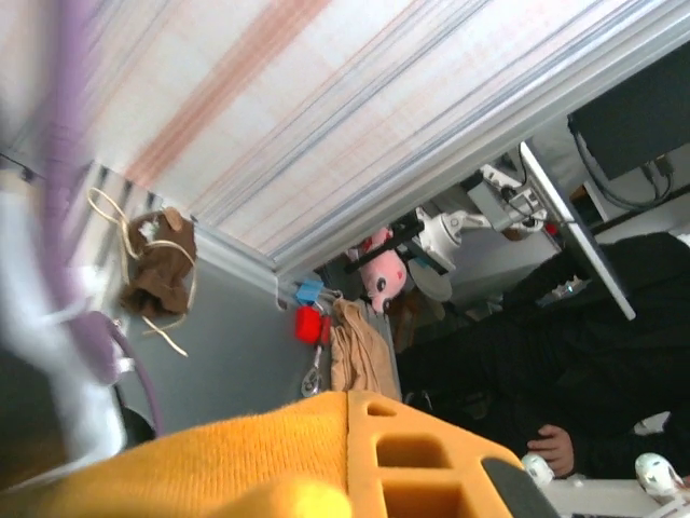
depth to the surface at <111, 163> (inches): 19
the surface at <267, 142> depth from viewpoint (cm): 49
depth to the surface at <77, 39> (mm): 385
